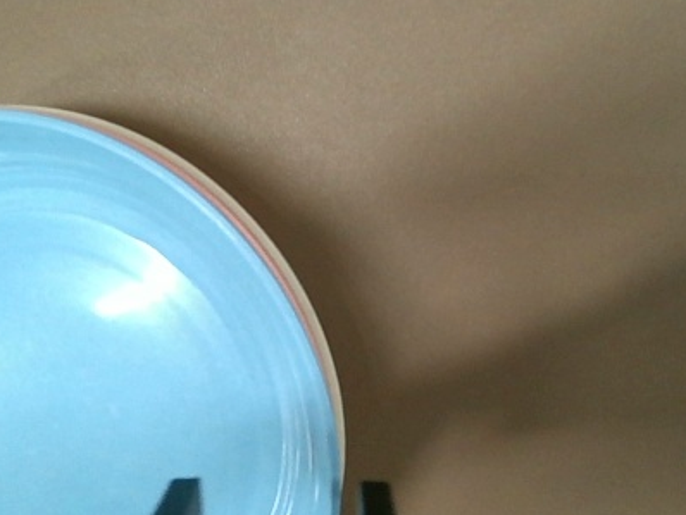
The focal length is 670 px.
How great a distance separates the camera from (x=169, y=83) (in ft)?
0.689

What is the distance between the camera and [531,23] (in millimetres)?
191

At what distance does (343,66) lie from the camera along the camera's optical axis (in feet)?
0.659

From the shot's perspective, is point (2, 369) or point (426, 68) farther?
point (2, 369)

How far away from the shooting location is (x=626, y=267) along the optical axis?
0.197 m

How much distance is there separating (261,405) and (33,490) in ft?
0.301

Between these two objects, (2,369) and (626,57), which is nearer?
(626,57)

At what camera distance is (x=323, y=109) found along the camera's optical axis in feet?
0.669

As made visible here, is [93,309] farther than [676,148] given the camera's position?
Yes

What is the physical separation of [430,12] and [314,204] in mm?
65

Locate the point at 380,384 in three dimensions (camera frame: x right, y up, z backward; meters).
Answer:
(0.012, -0.041, -0.215)

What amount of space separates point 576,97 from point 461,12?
41 mm

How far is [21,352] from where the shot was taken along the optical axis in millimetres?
217

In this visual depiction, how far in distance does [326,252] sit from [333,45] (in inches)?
2.46

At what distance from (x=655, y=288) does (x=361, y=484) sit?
0.107 meters

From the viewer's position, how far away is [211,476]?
0.214m

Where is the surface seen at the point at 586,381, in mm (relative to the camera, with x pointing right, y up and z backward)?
(74, -38, -204)

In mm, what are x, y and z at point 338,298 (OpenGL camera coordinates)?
(-2, -13, -213)

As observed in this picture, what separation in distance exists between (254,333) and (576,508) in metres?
0.117

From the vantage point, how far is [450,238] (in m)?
0.204

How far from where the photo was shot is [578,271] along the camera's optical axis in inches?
7.85
